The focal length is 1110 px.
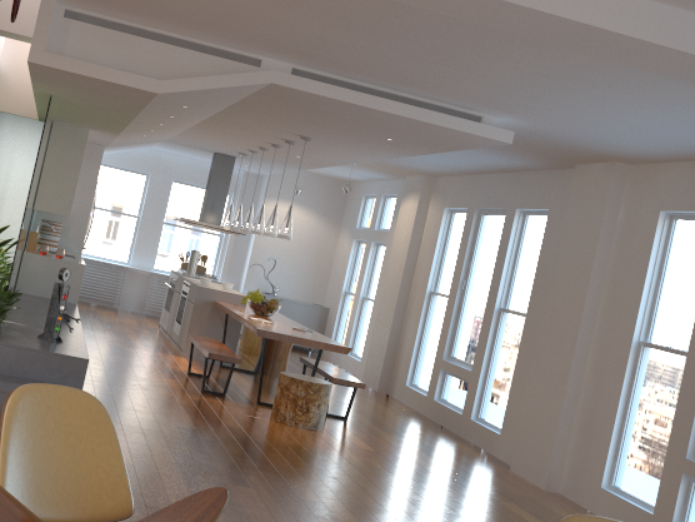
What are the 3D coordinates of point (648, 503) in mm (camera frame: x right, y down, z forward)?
(2105, 1700, 7959)

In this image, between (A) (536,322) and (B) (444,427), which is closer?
(A) (536,322)

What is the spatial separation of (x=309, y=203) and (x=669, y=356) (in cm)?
972

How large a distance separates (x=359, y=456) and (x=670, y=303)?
2602 millimetres

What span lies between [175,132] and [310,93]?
5.33m

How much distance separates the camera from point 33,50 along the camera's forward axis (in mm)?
7118

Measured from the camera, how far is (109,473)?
4098 millimetres

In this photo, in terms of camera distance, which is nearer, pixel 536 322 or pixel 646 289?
pixel 646 289

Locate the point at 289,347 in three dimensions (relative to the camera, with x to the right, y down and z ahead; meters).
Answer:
(-0.67, 0.98, 12.66)

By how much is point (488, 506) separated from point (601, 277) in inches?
90.1

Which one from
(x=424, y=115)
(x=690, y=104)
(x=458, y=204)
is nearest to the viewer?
(x=690, y=104)

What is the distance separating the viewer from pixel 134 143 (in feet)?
47.0

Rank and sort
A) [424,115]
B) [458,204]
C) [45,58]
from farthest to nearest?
1. [458,204]
2. [424,115]
3. [45,58]

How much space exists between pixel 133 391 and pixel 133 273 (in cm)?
809

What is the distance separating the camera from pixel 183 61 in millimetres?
7506

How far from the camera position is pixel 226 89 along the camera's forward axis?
301 inches

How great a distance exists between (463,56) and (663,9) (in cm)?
164

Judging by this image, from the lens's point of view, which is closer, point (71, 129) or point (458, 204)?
point (71, 129)

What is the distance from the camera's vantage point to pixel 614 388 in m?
8.59

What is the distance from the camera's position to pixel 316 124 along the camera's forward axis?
30.6 feet

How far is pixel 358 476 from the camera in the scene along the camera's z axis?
7.80 m

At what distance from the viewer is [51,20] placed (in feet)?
23.8

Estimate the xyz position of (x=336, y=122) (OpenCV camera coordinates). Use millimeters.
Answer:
(-87, -1116, 8891)
